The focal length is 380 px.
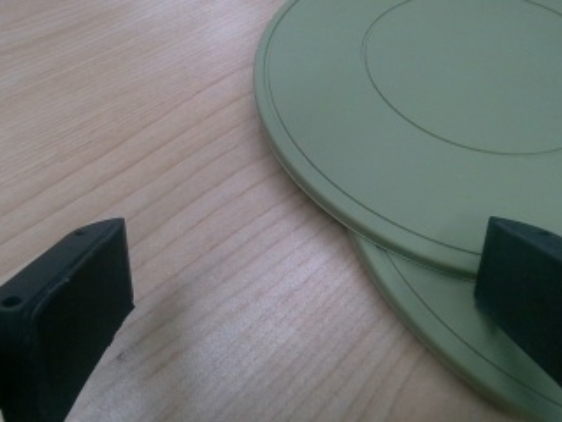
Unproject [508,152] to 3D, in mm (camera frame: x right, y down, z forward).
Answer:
(69, -18, 119)

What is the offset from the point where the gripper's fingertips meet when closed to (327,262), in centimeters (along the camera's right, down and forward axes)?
(1.0, 0.8, 0.2)

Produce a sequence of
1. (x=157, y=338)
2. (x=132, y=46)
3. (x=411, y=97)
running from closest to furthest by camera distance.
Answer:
1. (x=157, y=338)
2. (x=411, y=97)
3. (x=132, y=46)

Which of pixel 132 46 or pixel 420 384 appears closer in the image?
pixel 420 384

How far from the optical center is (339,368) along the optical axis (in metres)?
0.101

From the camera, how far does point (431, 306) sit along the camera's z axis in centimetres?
10.1

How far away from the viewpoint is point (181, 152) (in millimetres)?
136

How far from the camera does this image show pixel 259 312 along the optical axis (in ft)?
0.354

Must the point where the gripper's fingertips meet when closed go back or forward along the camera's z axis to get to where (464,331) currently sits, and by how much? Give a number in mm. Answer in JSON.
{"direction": "back", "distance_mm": 19}

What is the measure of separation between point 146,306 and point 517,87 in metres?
0.140

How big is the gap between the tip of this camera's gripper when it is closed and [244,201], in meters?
0.023

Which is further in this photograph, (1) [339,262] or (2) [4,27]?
(2) [4,27]

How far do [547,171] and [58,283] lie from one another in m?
0.130

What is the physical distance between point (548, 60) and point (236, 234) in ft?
0.414

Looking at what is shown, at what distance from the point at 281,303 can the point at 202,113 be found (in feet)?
0.260

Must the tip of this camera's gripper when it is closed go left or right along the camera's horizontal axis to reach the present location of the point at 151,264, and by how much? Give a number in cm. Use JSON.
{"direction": "left", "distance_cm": 4.3}

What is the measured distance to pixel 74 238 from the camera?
0.250 ft

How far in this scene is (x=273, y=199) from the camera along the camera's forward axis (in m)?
0.126

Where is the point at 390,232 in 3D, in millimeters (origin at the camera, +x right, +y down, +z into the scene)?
(30, 6, 106)

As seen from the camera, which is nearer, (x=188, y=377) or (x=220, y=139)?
(x=188, y=377)

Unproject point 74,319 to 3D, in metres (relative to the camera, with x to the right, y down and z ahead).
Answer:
(-0.037, 0.019, 0.065)

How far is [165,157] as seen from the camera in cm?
13.5

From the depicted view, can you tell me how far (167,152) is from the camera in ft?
0.447

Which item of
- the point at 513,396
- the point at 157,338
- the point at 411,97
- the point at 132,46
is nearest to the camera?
the point at 513,396

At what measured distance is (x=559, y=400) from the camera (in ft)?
0.264

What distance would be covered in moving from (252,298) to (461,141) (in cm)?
8.0
